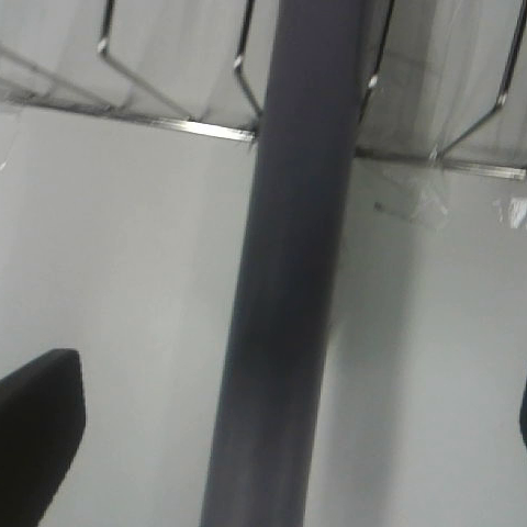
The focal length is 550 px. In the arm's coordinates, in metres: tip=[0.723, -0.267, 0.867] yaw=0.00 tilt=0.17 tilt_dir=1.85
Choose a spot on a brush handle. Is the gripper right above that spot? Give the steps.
Brush handle: pixel (288, 275)
Where the gripper would land: (307, 328)
Offset right in the image ≈ -0.006 m
Offset up in the image ≈ 0.014 m
Image right, in the arm's axes = (cos(yaw), sin(yaw)) = (cos(0.00), sin(0.00)) = (1.000, 0.000)
Image up, in the arm's axes = (-sin(yaw), cos(yaw)) = (0.000, 1.000)
Move = offset right × image right + offset up × image up = -0.006 × (1.000, 0.000) + 0.014 × (0.000, 1.000) = (-0.006, 0.014) m
Goal = tip + move = (0.723, -0.267) + (-0.006, 0.014) = (0.717, -0.253) m
Length of the move = √((-0.006)² + 0.014²) = 0.015 m
Lined up (within 0.02 m)? 0.015 < 0.02, so yes
